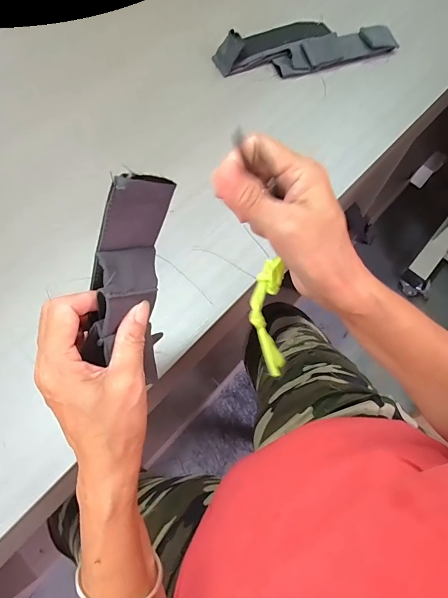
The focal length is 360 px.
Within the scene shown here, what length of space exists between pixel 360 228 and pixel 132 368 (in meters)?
0.962

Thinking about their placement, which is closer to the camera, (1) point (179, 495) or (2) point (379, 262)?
(1) point (179, 495)

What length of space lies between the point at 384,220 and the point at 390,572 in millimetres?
1323

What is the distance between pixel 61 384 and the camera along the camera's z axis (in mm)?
215

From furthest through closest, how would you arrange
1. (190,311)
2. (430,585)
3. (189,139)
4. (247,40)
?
(189,139), (247,40), (190,311), (430,585)

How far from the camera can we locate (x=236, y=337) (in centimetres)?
79.9

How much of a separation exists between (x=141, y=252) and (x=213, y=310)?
0.536 ft

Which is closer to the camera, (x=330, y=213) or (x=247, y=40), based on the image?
(x=330, y=213)

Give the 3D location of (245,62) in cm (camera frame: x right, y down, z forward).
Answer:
(3.3, -35.5, 53.9)

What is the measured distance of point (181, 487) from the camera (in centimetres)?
46.1

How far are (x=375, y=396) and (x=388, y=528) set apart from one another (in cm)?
25.2

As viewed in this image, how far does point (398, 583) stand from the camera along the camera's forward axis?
0.591ft

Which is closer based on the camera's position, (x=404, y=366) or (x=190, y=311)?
(x=404, y=366)

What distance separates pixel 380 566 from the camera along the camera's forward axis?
0.190 meters

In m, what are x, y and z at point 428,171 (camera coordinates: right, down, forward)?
(0.659, -0.411, 1.156)

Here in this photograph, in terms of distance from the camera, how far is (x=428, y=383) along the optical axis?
0.889ft

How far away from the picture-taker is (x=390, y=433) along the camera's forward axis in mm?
359

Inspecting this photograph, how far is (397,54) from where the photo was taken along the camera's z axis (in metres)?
0.564

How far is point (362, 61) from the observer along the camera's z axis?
55.8cm

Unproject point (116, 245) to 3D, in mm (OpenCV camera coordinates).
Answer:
(-73, -36, 242)

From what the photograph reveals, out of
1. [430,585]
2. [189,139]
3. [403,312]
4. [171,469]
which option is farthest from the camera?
[171,469]

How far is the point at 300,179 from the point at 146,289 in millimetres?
130

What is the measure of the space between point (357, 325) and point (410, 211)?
1.189m
